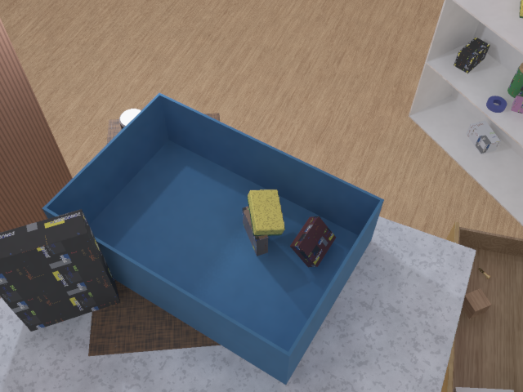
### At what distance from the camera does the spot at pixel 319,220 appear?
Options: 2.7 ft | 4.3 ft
4.3 ft

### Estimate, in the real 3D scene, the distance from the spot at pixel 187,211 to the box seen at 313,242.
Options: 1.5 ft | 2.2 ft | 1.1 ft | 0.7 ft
1.1 ft

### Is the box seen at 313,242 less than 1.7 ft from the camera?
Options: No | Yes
No

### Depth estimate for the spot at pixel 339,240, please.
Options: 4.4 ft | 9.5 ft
4.4 ft

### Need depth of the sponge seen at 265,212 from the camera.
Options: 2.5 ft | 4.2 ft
4.2 ft

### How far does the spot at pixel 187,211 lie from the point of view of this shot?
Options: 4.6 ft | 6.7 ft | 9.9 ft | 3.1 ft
4.6 ft

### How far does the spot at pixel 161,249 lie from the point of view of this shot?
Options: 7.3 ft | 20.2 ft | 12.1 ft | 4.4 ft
4.4 ft

